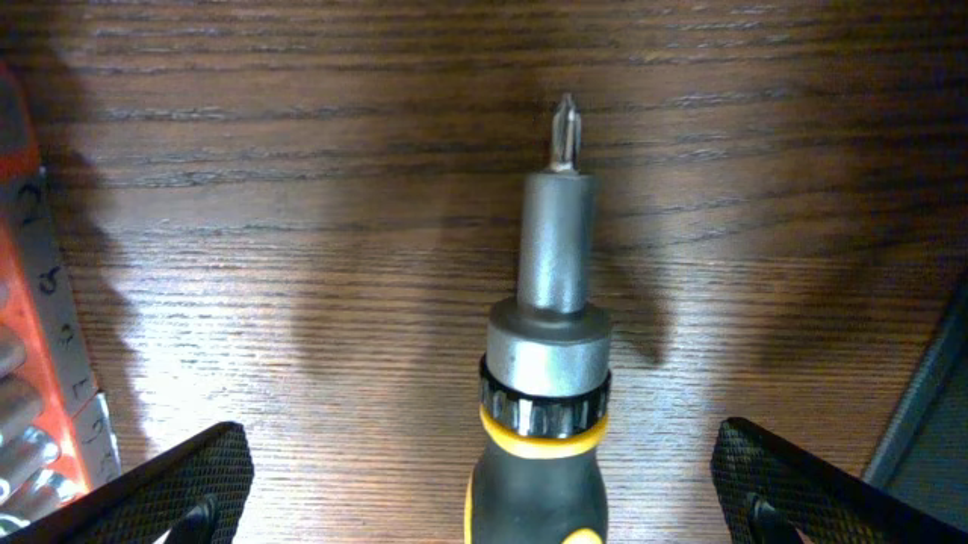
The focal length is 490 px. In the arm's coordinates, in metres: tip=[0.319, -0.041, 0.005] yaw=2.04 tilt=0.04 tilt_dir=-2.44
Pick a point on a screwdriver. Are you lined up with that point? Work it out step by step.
Screwdriver: pixel (536, 503)
Where the gripper would land: (481, 446)
Error right in the image ~ 0.010 m
Error up in the image ~ -0.005 m
Image right, in the arm's axes = (cos(yaw), sin(yaw)) = (cos(2.04), sin(2.04)) = (-0.452, 0.892)
Image up, in the arm's axes = (-sin(yaw), cos(yaw)) = (-0.892, -0.452)
Move = error right * image right + error up * image up = 0.010 * (-0.452, 0.892) + (-0.005) * (-0.892, -0.452) = (0.000, 0.011) m
Target = tip + move = (0.319, -0.041) + (0.000, 0.011) = (0.319, -0.030) m
Distance to move = sqrt(0.000**2 + 0.011**2) = 0.011 m
Lined up (within 0.02 m)? 0.011 < 0.02, so yes
